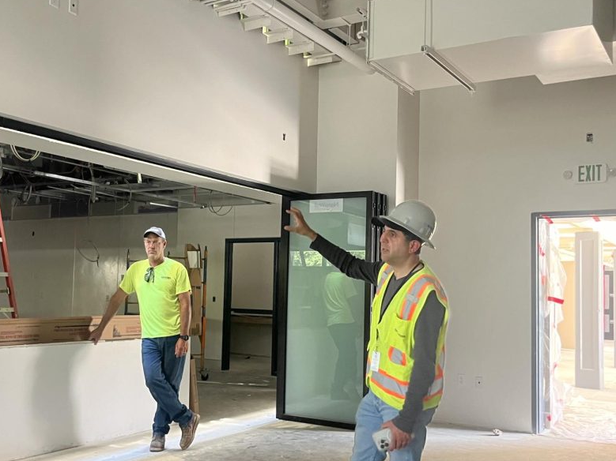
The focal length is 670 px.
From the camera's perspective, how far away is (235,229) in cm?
1057

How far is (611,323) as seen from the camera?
43.9ft

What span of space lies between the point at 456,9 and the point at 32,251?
8983mm

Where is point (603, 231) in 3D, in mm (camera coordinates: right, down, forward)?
(4359, 27, 10457)

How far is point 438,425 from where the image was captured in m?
6.20

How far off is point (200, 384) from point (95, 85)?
4904mm

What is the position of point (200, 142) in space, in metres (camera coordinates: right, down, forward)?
(-0.77, -0.63, 4.79)

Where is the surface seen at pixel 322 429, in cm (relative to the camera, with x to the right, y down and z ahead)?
(12, 171, 577)

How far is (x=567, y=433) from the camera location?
6.02m

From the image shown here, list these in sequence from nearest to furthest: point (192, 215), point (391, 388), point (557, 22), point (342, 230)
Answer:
1. point (391, 388)
2. point (557, 22)
3. point (342, 230)
4. point (192, 215)

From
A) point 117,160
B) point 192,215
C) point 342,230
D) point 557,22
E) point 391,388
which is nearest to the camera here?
point 391,388

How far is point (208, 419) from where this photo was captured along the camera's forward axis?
586cm

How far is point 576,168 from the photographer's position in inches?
238

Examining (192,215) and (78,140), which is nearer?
(78,140)

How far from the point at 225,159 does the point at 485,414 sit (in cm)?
328

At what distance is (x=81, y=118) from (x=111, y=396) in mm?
2169

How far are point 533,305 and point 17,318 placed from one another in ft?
13.9

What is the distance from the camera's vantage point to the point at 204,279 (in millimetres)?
9542

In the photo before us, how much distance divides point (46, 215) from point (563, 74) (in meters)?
8.74

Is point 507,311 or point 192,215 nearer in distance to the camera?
point 507,311

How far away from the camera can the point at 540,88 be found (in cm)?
624

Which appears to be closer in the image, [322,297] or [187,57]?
[187,57]

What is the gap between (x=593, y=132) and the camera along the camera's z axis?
19.7 feet
